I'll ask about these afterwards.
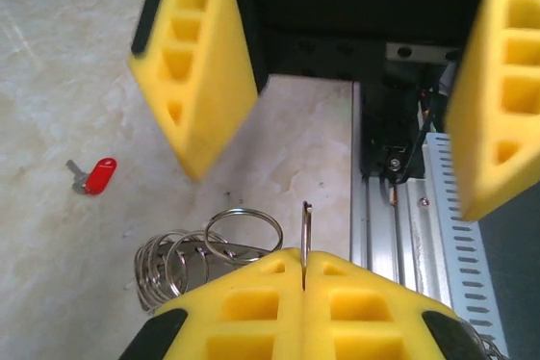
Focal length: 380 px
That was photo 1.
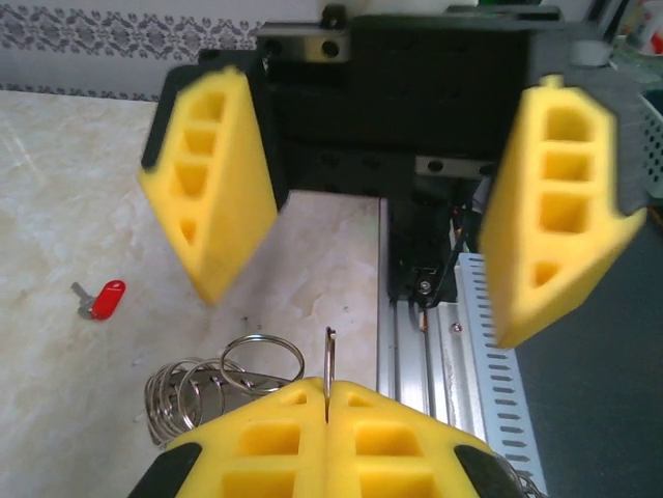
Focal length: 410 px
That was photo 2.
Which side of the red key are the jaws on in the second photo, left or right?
Right.
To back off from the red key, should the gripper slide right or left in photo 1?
Right.
